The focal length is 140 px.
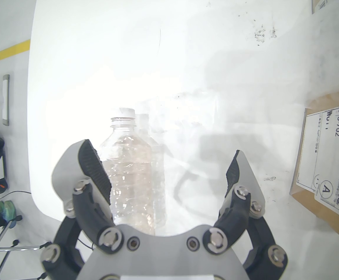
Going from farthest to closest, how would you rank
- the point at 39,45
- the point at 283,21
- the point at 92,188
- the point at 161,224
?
1. the point at 39,45
2. the point at 161,224
3. the point at 283,21
4. the point at 92,188

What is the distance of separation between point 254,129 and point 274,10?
0.455 feet

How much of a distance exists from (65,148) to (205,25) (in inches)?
11.45

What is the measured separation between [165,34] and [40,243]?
204.2cm

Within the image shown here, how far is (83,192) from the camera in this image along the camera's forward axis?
0.233ft

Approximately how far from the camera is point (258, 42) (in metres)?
0.159

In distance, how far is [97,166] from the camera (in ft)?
0.316

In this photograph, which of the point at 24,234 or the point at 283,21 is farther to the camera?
the point at 24,234

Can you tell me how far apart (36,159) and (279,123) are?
415mm

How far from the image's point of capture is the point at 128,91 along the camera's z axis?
0.203m

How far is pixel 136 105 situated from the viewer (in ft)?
0.660

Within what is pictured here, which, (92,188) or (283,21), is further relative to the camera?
(283,21)

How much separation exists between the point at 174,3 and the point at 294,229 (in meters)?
0.324

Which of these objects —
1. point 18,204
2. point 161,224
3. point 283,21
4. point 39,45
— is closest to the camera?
point 283,21

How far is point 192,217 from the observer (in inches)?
7.54

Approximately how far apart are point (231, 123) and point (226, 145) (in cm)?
2.7

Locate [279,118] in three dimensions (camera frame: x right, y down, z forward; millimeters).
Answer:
(125, -24, 159)

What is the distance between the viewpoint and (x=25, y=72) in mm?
1112

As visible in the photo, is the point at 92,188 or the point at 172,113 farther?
the point at 172,113

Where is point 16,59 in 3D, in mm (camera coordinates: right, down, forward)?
(-1394, -742, 1134)

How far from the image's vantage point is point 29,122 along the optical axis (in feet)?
0.864

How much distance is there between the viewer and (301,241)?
159 mm

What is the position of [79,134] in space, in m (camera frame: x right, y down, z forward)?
(-0.153, -0.010, 0.231)
